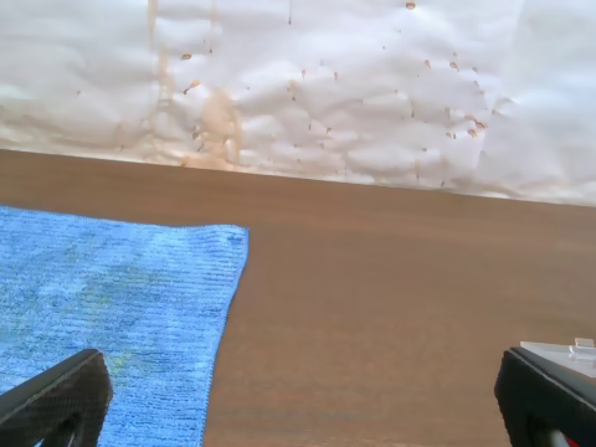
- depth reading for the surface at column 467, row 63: 0.550 metres.
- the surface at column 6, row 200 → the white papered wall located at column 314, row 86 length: 0.417 metres.
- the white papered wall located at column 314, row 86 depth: 0.564 metres.
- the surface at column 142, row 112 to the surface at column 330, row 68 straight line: 0.278 metres.
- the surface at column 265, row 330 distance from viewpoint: 0.337 metres.
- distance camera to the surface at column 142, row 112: 0.583 metres.
